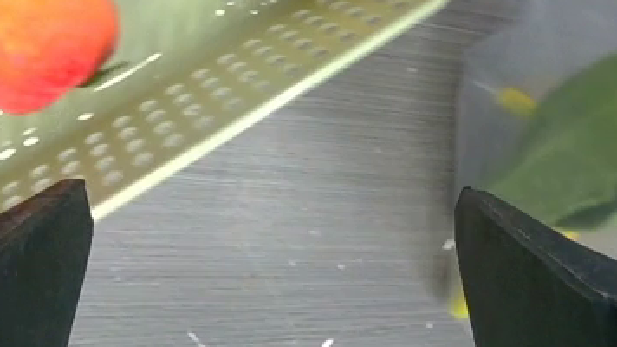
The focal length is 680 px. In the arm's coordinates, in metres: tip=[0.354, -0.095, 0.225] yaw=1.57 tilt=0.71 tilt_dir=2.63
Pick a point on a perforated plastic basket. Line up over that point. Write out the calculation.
Perforated plastic basket: at (224, 42)
Where the gripper would land: (113, 45)
Offset right in the picture ≈ 0.056 m
Offset up in the picture ≈ -0.001 m
Picture right, in the arm's axes = (cos(yaw), sin(yaw)) = (cos(1.57), sin(1.57)) = (0.001, 1.000)
Picture up, in the arm's axes = (-sin(yaw), cos(yaw)) = (-1.000, 0.001)
Move = offset right × picture right + offset up × picture up = 0.056 × (0.001, 1.000) + (-0.001) × (-1.000, 0.001) = (0.001, 0.056) m
Goal = tip + move = (0.354, -0.095) + (0.001, 0.056) = (0.355, -0.039) m
Length of the move = √(0.001² + 0.056²) = 0.056 m
Lined up already (within 0.02 m)? 0.056 ≥ 0.02, so no
